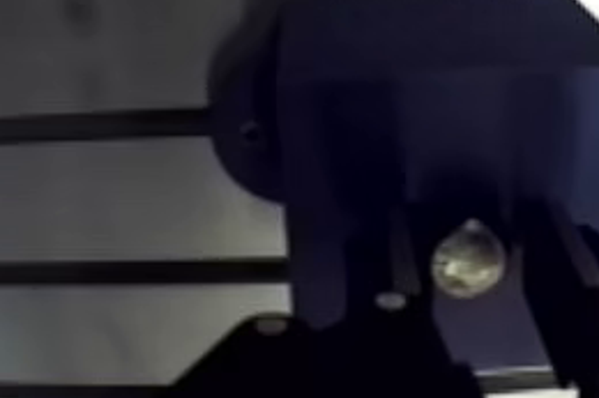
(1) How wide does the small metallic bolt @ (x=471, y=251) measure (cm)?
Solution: 1.6
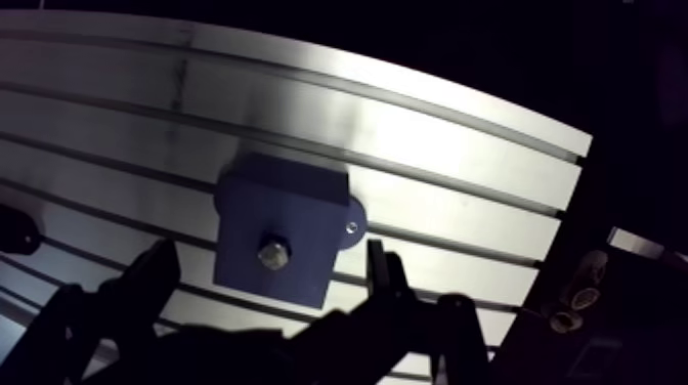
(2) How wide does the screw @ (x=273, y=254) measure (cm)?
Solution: 1.7
